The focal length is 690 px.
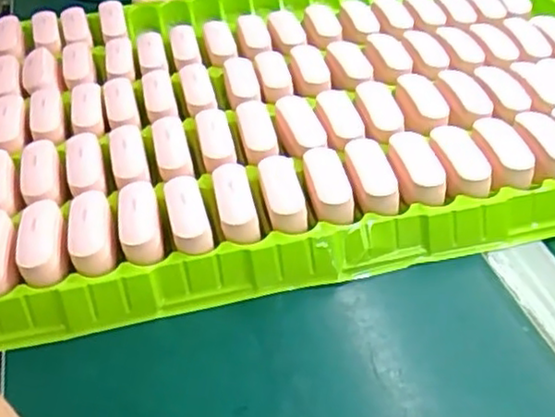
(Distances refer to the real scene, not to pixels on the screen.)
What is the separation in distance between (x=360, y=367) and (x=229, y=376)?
7.3 centimetres

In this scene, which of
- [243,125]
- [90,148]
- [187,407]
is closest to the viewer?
[187,407]

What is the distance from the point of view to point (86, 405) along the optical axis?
372mm

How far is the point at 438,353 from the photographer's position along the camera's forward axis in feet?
1.243

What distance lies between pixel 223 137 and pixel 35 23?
0.261 metres

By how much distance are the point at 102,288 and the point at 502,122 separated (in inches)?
11.65

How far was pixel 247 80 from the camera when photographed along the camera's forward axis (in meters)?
0.564

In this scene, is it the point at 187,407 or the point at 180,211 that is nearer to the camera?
the point at 187,407

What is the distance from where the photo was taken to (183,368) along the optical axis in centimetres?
38.8

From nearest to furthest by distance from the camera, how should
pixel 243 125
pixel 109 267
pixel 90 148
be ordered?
pixel 109 267 → pixel 90 148 → pixel 243 125

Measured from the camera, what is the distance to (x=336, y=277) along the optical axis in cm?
42.8

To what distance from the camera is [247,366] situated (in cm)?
38.6

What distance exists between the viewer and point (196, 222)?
422mm

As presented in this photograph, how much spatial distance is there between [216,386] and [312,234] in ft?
0.364

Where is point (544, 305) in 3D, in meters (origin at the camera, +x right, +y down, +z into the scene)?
(0.157, 0.057, 0.406)

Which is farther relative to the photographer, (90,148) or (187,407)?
(90,148)

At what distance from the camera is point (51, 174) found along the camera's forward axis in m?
0.470

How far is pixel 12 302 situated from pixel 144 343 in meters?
0.081

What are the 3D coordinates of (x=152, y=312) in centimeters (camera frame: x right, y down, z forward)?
(-7.6, 6.3, 41.9)

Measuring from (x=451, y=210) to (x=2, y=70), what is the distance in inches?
15.33

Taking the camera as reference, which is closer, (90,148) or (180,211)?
(180,211)

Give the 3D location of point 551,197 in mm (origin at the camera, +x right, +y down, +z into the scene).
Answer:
(177, -7, 447)

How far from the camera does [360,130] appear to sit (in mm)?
490
